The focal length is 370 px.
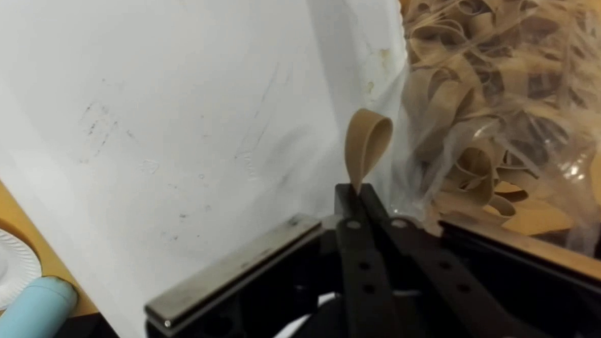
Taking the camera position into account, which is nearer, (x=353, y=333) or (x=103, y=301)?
(x=353, y=333)

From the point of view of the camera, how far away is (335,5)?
18.5cm

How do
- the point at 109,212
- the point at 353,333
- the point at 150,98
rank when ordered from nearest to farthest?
the point at 353,333 → the point at 150,98 → the point at 109,212

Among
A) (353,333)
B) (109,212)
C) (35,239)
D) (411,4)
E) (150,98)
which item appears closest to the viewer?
(353,333)

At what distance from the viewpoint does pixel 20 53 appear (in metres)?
0.207

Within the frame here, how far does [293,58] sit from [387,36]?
0.049 metres

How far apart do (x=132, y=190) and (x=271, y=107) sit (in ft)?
0.374

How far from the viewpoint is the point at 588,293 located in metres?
0.096

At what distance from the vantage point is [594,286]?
96 millimetres

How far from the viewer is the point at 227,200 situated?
0.820 feet

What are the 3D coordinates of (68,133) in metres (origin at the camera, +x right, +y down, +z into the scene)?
(-0.145, -0.022, 0.230)

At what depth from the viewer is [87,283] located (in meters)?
0.294

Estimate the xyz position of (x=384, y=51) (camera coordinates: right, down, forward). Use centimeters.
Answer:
(4.3, -6.1, 19.3)

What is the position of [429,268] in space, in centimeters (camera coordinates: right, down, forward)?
(3.3, 2.5, 9.5)

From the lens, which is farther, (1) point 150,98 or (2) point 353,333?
(1) point 150,98

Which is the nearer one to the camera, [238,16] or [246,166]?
[238,16]

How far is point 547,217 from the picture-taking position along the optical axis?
16.53 inches

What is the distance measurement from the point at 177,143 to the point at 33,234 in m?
0.375

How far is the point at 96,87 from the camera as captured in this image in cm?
21.5

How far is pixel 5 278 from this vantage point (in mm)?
513

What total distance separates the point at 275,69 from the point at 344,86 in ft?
0.128

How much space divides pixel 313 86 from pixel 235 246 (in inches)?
5.18

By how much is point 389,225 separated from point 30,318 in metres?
0.535
